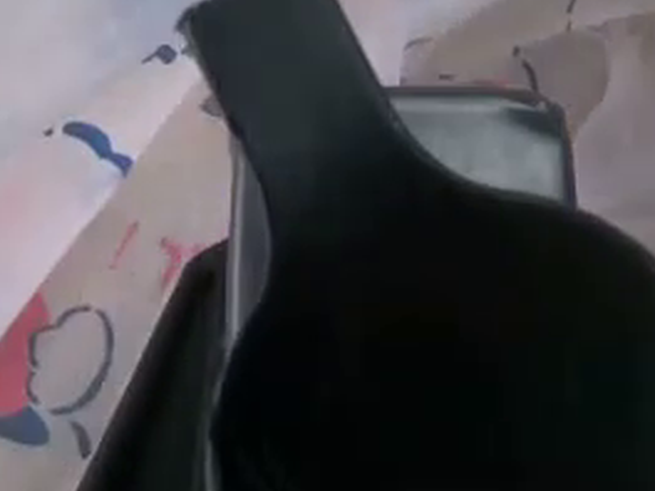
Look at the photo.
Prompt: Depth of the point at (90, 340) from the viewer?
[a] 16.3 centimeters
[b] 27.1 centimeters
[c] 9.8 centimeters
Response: a

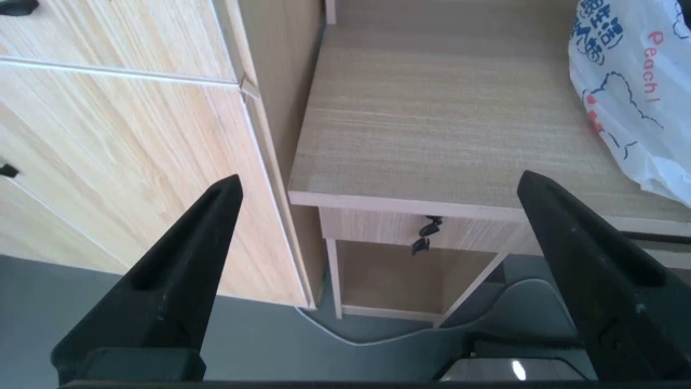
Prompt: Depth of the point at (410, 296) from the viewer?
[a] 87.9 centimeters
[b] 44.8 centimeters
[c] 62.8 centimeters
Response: a

